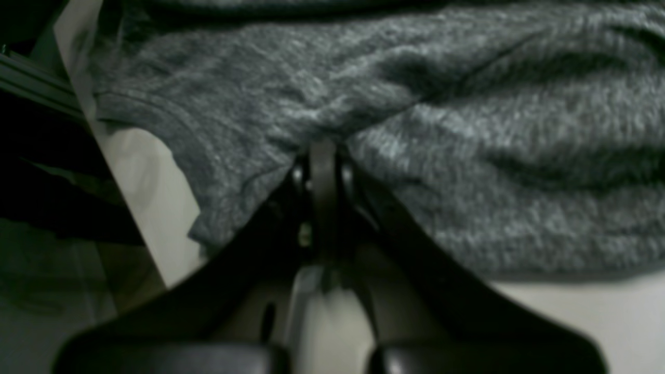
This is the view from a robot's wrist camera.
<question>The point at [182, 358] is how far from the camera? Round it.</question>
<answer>4 cm.</answer>
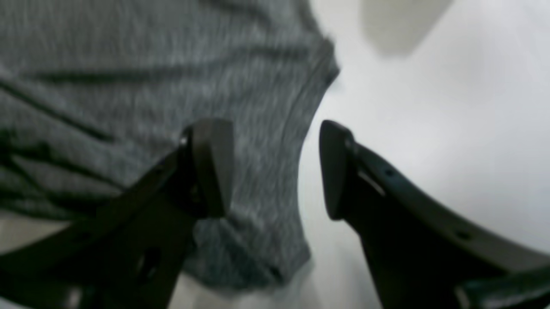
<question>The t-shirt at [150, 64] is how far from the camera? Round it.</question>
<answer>17 cm.</answer>
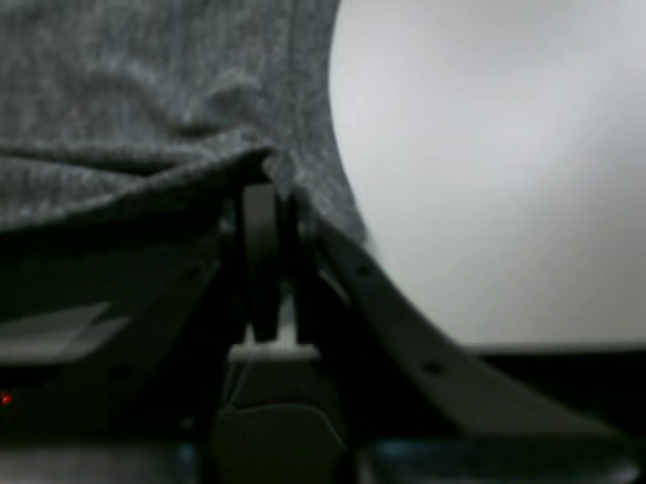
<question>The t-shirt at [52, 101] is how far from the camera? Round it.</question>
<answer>13 cm.</answer>
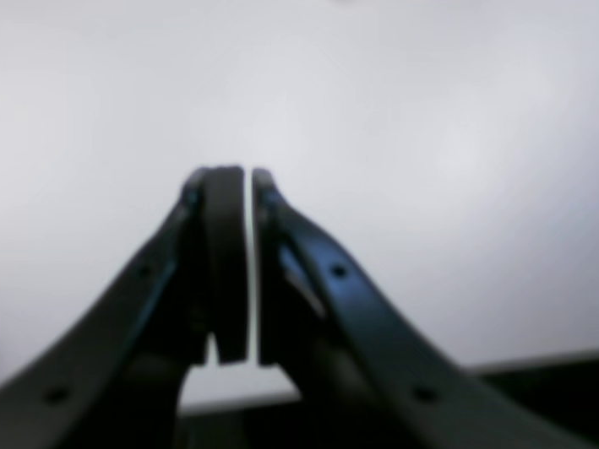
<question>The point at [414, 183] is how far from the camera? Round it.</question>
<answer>29 cm.</answer>
